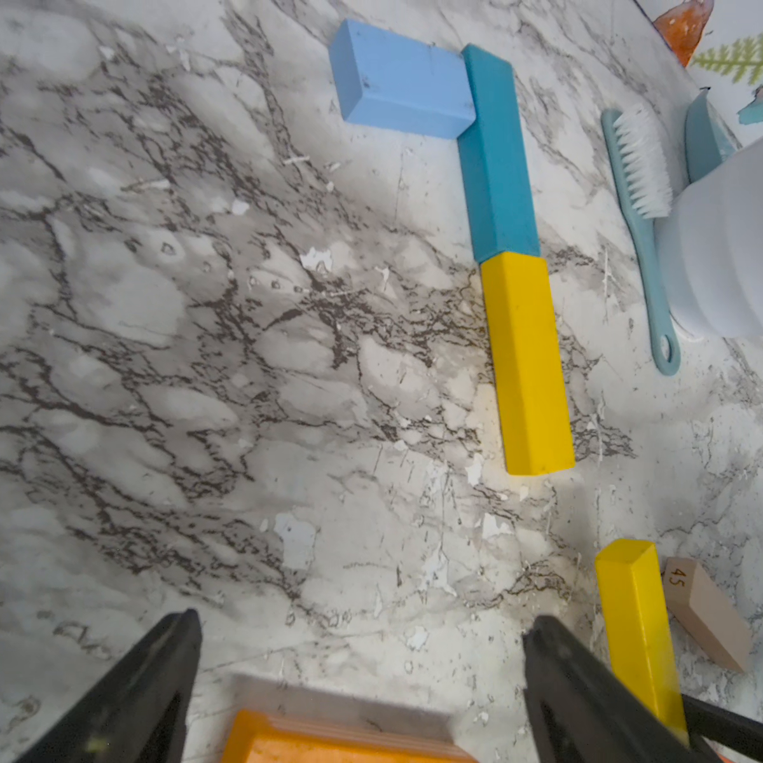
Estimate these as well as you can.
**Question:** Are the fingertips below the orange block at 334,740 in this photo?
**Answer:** no

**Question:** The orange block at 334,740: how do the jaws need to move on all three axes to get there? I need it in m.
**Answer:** 0.006 m left, then 0.050 m down, then 0.004 m forward

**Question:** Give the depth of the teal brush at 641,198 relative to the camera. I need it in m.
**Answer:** about 0.265 m

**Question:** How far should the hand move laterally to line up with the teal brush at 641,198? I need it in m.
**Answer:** 0.176 m right

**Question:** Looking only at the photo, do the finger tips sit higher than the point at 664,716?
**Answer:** yes

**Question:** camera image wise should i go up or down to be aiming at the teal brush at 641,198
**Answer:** up

